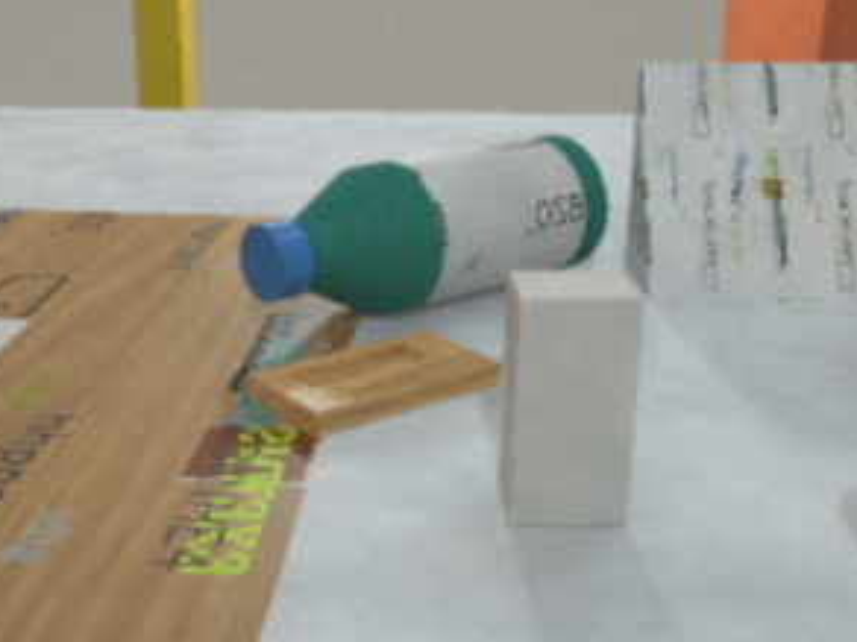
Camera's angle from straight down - 71°
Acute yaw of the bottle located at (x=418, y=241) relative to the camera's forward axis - 48°
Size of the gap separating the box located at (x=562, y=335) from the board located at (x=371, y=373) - 0.057 m
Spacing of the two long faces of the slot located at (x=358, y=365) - 0.017 m
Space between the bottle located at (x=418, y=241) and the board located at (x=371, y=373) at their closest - 0.023 m
